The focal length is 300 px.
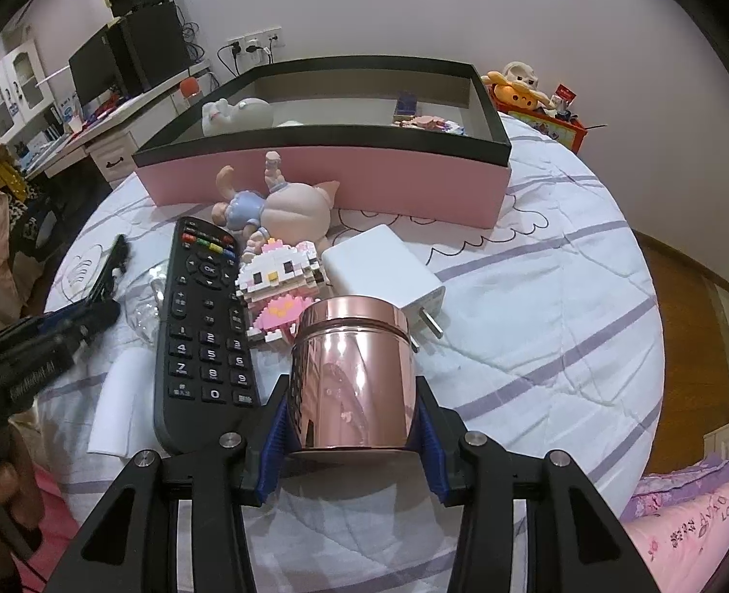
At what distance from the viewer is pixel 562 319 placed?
0.135 m

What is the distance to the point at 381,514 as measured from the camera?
0.092 m

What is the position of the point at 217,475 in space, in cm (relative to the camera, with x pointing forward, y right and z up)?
(5.7, -3.6, -4.4)

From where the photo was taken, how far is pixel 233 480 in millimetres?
60

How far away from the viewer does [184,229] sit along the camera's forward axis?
0.147 metres

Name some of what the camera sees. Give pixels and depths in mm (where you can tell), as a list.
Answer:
- brick-built kitty (284, 280): 131 mm
- pig doll (284, 210): 151 mm
- rose-gold metal tin (354, 374): 89 mm
- black remote (206, 326): 114 mm
- clip (112, 263)
- white charger (385, 273): 134 mm

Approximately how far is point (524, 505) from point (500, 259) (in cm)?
12.9

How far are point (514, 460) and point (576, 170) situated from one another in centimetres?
27.8

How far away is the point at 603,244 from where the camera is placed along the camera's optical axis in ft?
0.536

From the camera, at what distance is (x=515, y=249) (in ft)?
0.534

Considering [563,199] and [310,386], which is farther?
[563,199]

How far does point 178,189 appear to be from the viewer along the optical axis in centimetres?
19.7

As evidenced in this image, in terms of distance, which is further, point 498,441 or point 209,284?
point 209,284

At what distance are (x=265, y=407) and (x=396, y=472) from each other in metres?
0.056

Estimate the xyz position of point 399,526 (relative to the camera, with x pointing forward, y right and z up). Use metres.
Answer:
(0.088, 0.015, -0.087)

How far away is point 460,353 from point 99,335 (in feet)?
0.733

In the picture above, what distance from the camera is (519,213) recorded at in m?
0.181

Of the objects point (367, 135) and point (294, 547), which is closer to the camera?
point (294, 547)
